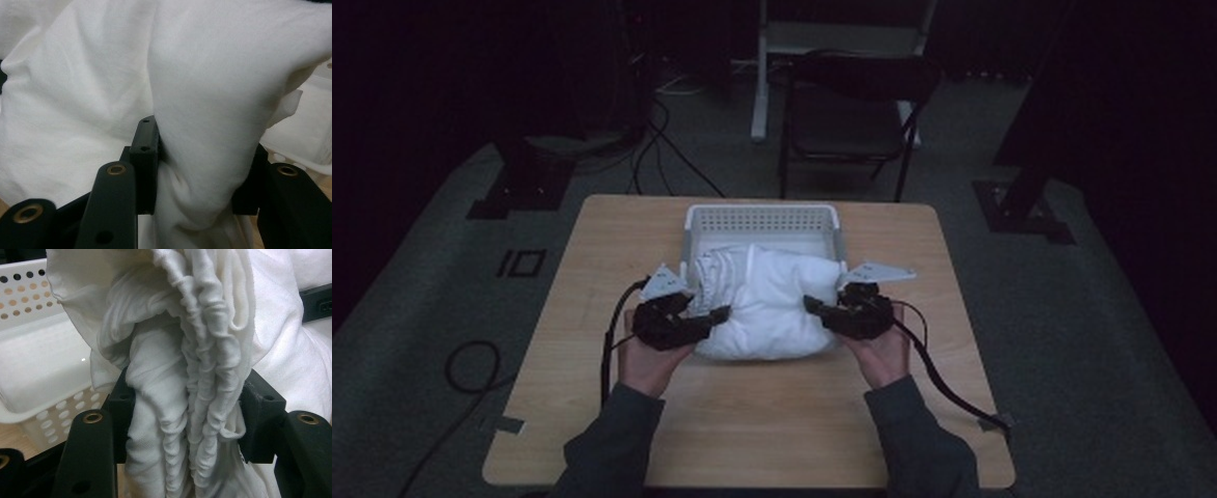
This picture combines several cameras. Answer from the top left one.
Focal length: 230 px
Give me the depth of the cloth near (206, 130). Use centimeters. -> 7.1 cm
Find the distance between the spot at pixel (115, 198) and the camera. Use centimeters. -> 5.9 cm
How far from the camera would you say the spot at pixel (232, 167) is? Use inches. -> 2.8 in
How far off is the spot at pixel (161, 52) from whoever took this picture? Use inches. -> 3.2 in
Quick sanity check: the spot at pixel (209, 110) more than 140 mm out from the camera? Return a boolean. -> false
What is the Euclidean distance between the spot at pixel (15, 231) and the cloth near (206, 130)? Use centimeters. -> 5.6 cm
